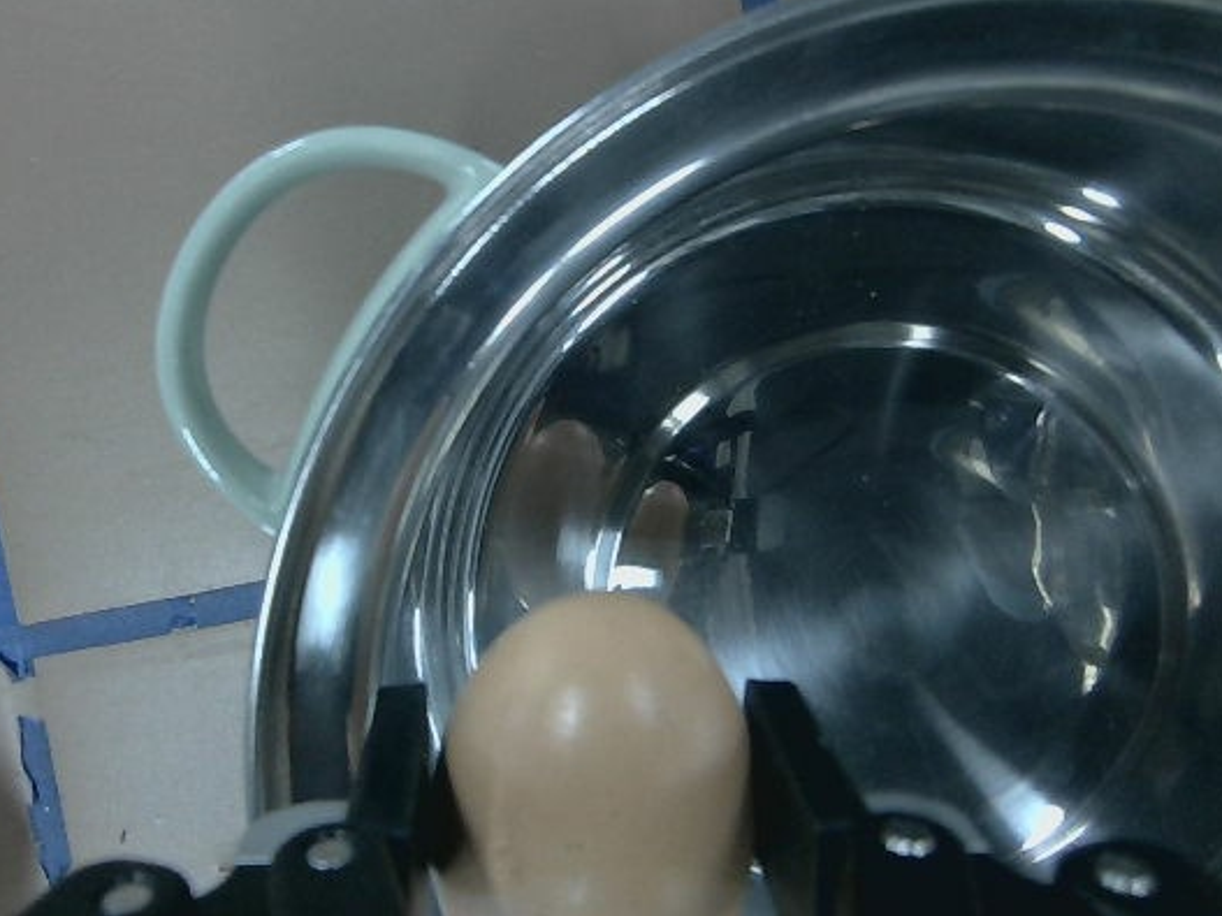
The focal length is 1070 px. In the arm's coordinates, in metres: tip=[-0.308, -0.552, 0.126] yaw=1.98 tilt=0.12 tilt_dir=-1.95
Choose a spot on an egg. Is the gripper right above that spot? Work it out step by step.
Egg: at (599, 754)
Where the gripper would land: (583, 750)
Error right in the image ≈ 0.002 m
Error up in the image ≈ 0.009 m
Image right, in the arm's axes = (cos(yaw), sin(yaw)) = (cos(1.98), sin(1.98)) = (-0.398, 0.917)
Image up, in the arm's axes = (-sin(yaw), cos(yaw)) = (-0.917, -0.398)
Move = error right × image right + error up × image up = 0.002 × (-0.398, 0.917) + 0.009 × (-0.917, -0.398) = (-0.009, -0.002) m
Goal = tip + move = (-0.308, -0.552) + (-0.009, -0.002) = (-0.317, -0.554) m
Distance to move = √((-0.009)² + (-0.002)²) = 0.009 m
Lined up (within 0.02 m)? 0.009 < 0.02, so yes
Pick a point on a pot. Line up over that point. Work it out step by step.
Pot: at (831, 349)
Where the gripper would land: (583, 750)
Error right in the image ≈ 0.054 m
Error up in the image ≈ 0.058 m
Image right, in the arm's axes = (cos(yaw), sin(yaw)) = (cos(1.98), sin(1.98)) = (-0.398, 0.917)
Image up, in the arm's axes = (-sin(yaw), cos(yaw)) = (-0.917, -0.398)
Move = error right × image right + error up × image up = 0.054 × (-0.398, 0.917) + 0.058 × (-0.917, -0.398) = (-0.075, 0.026) m
Goal = tip + move = (-0.308, -0.552) + (-0.075, 0.026) = (-0.383, -0.526) m
Distance to move = √((-0.075)² + 0.026²) = 0.079 m
Lined up already (within 0.02 m)? 0.079 ≥ 0.02, so no
